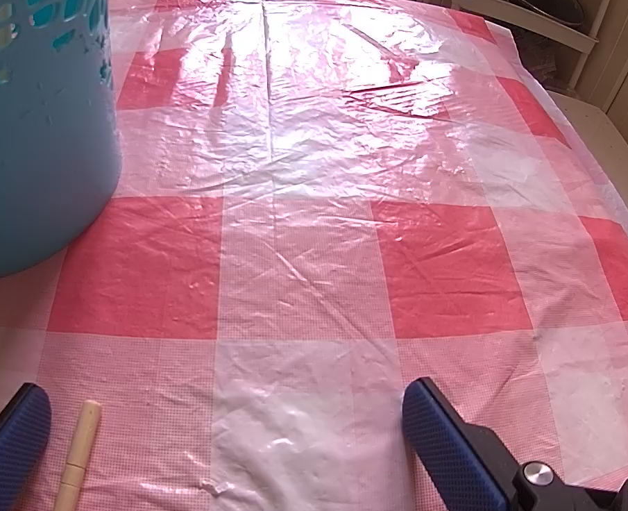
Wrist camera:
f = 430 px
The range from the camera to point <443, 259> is 15.1cm.
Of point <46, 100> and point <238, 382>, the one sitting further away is point <238, 382>.
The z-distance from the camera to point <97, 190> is 13.2cm.
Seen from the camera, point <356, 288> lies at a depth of 13.8cm.
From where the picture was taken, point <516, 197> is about 17.8cm away.
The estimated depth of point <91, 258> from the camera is 12.9cm.
